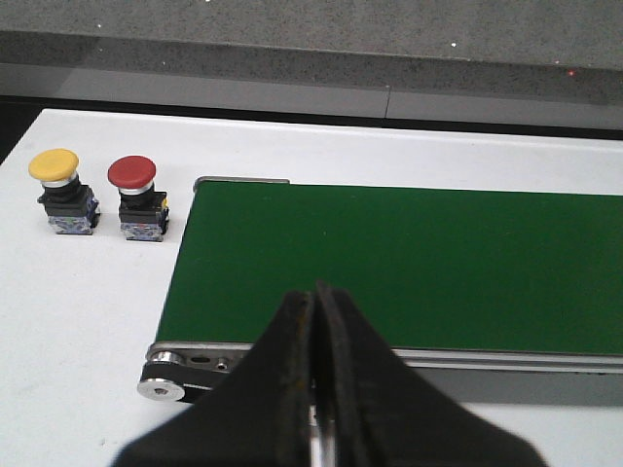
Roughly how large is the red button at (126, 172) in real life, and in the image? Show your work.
Real span ≈ 3.7 cm
Edge pixels: (108, 172), (155, 172)
Span in the image = 155 - 108 = 47 px
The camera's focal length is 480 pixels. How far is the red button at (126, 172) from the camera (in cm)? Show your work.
Depth = focal length · real span / span in the image = 480 · 3.7 / 47 = 37.8 cm
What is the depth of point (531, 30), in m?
0.564
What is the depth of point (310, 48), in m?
0.515
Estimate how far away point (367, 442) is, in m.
0.064
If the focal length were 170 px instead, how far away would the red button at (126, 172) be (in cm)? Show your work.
Depth = focal length · real span / span in the image = 170 · 3.7 / 47 = 13.4 cm
